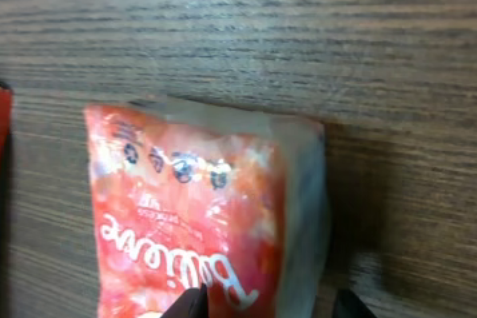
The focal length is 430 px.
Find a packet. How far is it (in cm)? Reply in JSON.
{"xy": [207, 171], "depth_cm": 8.5}
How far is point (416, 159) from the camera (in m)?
0.093
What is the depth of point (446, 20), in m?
0.085
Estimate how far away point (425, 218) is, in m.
0.095
